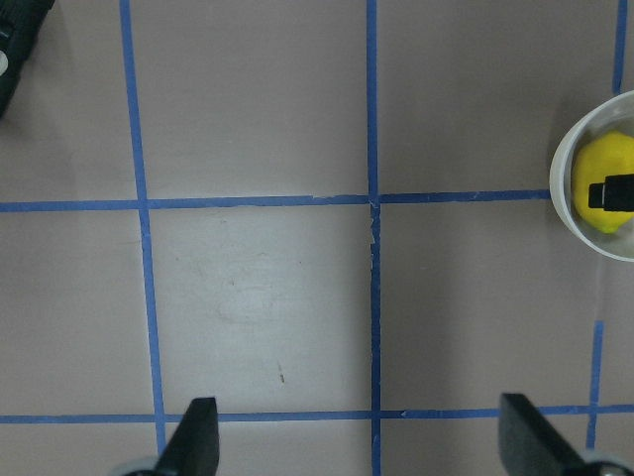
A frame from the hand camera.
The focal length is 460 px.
[request] Kindly provide the distance between pixel <320, 301> and pixel <382, 261>. (in cm)
[reply] 8.0
[request] Kindly provide the distance between pixel <596, 276> and pixel <163, 169>. (in cm)
[reply] 46.9
[request] Kindly provide the distance between pixel <356, 332> and pixel <125, 347>. (in cm)
[reply] 25.6
[request] Please verify whether the lens is less than 95 cm from pixel <163, 169>. Return a boolean.
[reply] True
[request] How far back from the lens is pixel <596, 276> (cm)?
[reply] 49.3
[request] So how far away from us is pixel <353, 181> in this picture (cm)?
[reply] 47.7
[request] Tell me the distance from the viewpoint to pixel <320, 301>. (in cm)
[reply] 50.2
[request] Where along the depth axis is pixel <125, 347>, counting from the camera (cm)?
[reply] 51.4
